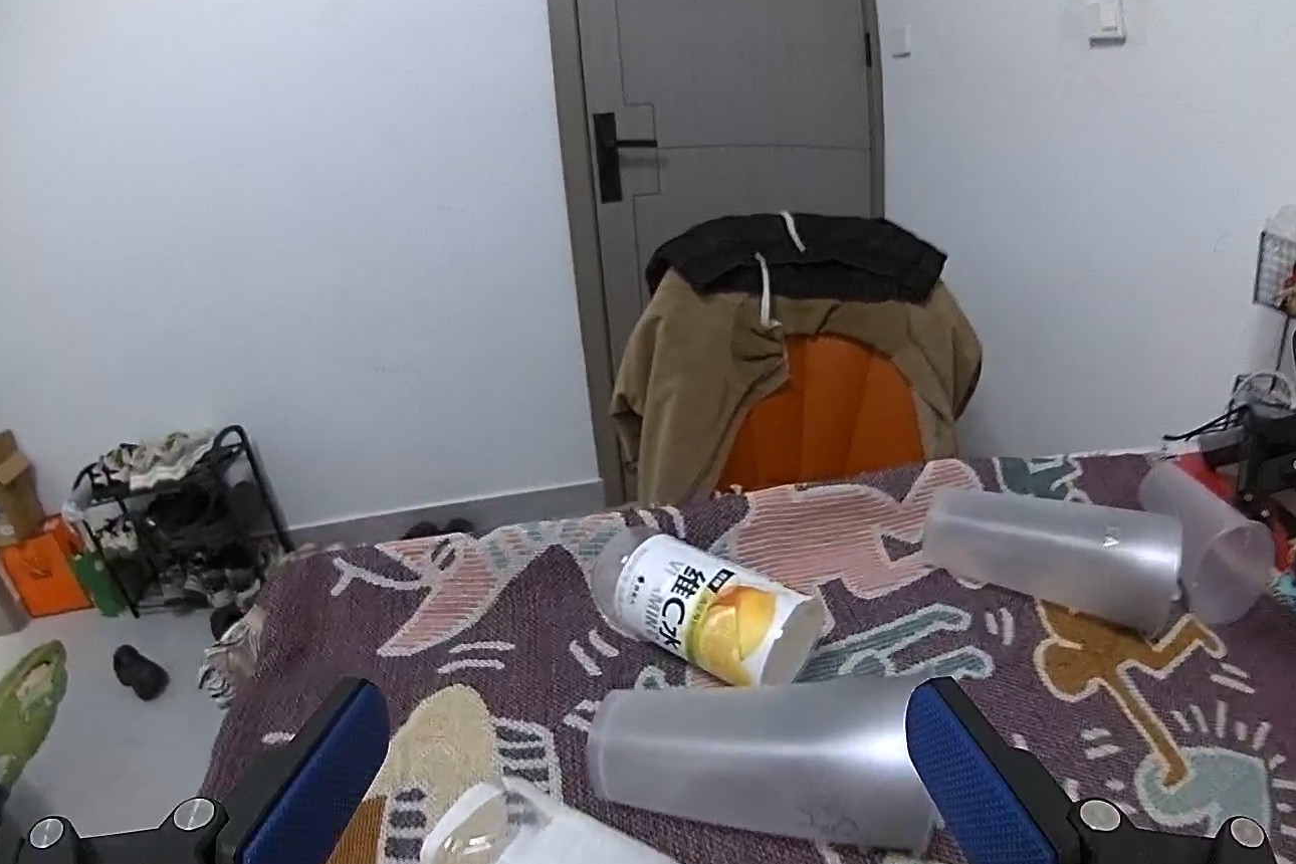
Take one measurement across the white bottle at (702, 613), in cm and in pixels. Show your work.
Physical span ~ 5.9 cm
Edges: (685, 658), (724, 559)
Span in the image = sqrt((724 - 685)**2 + (658 - 559)**2) = 106 px
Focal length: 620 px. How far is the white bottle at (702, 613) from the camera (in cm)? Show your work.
Depth = focal length * physical span / span in the image = 620 * 5.9 / 106 = 34.5 cm
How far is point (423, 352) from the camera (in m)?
1.556
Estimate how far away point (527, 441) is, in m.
1.754
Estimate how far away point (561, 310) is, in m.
1.577
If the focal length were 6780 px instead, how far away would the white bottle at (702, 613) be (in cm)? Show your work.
Depth = focal length * physical span / span in the image = 6780 * 5.9 / 106 = 377.4 cm
